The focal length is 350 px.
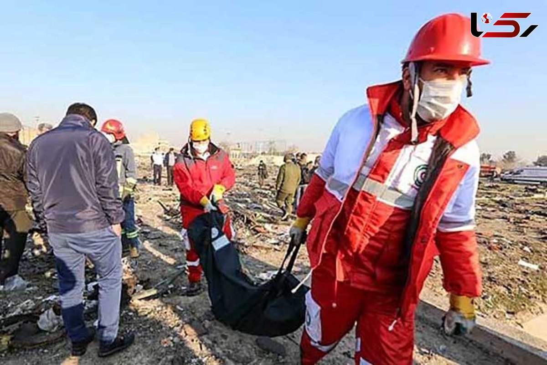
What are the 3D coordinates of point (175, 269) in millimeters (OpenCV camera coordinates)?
(-1389, 1240, 4961)

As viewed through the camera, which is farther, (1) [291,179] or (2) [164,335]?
(1) [291,179]

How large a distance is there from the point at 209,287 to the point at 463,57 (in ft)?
8.68

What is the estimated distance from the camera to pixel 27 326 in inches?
119

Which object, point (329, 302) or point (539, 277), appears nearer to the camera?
point (329, 302)

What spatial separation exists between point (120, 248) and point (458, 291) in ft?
8.08

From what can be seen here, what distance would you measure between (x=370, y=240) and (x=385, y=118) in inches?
26.4

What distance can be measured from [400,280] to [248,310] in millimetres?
1410

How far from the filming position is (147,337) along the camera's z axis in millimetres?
3098

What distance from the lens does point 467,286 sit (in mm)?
1840

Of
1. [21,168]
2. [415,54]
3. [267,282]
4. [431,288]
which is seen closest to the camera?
[415,54]

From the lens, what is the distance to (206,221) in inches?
139

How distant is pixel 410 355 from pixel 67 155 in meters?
2.54

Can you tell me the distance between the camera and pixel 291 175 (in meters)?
9.19

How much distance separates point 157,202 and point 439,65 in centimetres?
1050

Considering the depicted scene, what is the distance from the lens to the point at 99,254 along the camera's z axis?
8.68ft

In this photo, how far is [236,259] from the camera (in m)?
3.27

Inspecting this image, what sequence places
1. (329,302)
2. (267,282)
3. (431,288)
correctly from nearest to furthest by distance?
(329,302), (267,282), (431,288)

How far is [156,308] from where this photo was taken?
11.8ft

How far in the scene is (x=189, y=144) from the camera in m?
3.83

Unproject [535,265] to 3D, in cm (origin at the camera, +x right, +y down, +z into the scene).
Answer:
(477, 151, 636)

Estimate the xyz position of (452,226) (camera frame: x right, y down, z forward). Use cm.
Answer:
(94, 23, 183)

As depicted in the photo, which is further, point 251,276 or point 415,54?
point 251,276
